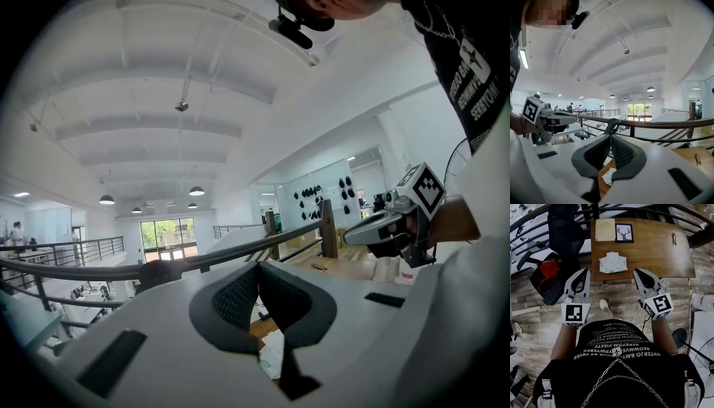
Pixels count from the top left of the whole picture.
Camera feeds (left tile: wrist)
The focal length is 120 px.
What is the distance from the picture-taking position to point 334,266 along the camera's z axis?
2.416ft

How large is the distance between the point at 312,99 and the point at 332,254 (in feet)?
7.743

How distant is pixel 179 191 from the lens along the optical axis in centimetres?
524.5

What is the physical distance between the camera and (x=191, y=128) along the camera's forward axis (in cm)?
257.7

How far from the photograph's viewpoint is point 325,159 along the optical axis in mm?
2751

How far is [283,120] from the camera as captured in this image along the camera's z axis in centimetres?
198.6

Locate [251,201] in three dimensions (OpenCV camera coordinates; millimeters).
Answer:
(-134, -60, 3719)

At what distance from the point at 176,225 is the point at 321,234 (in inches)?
240.23

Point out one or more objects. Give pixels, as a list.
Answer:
- pack (272, 354)

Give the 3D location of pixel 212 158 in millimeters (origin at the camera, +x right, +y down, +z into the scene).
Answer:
(-1616, -1651, 4199)

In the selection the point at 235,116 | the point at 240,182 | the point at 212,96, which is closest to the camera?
the point at 212,96

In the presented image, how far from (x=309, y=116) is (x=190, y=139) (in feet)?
10.600

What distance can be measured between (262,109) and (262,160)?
49.04 inches

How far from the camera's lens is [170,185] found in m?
4.980

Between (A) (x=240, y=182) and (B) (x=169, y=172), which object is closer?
(A) (x=240, y=182)

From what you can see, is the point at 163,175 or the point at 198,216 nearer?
the point at 163,175

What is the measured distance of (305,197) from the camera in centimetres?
389.2

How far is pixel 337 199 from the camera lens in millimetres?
2985
